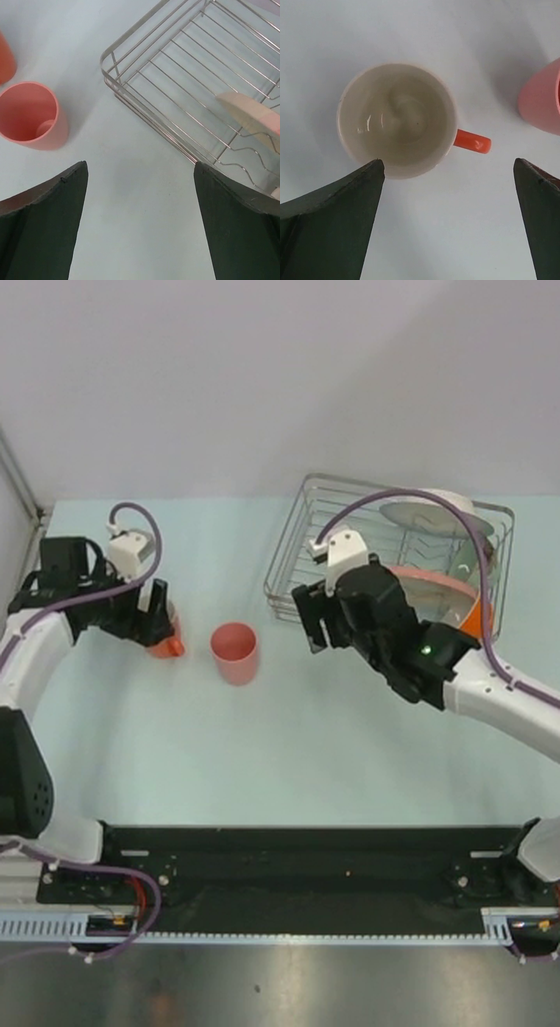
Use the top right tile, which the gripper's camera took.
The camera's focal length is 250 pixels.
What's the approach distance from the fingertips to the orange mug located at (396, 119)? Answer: 101mm
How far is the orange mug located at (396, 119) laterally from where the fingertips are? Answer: Left: 56mm
